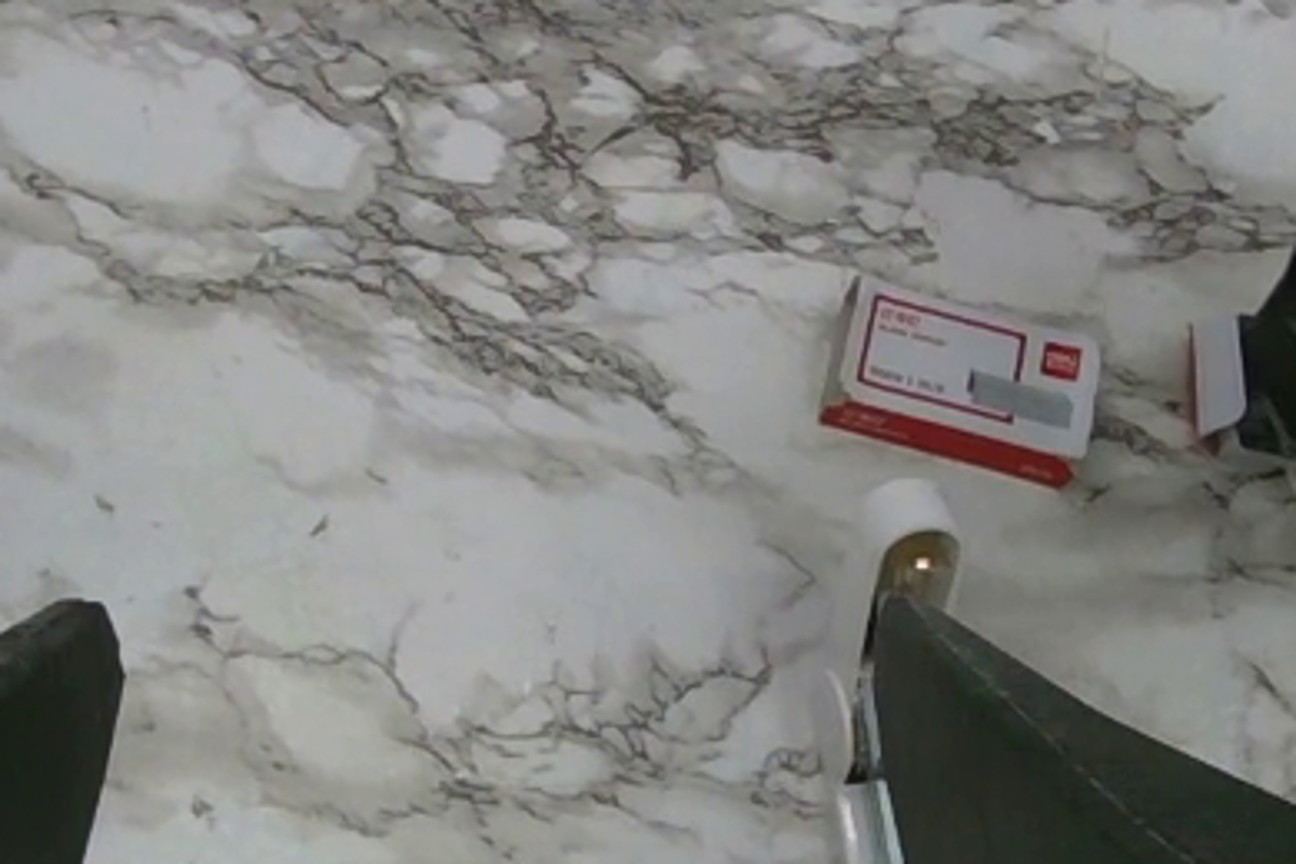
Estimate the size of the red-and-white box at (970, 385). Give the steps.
Real size ≈ 6.9 cm
Edges: (836, 350), (1090, 417)
Size in the image = √((1090 - 836)² + (417 - 350)²) = 263 px
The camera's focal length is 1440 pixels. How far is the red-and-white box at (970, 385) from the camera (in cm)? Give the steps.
Depth = focal length × real size / size in the image = 1440 × 6.9 / 263 = 37.8 cm
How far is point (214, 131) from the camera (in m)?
0.407
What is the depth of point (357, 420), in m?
0.381
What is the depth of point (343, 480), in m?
0.375
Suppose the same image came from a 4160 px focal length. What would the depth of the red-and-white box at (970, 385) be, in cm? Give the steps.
Depth = focal length × real size / size in the image = 4160 × 6.9 / 263 = 109.1 cm
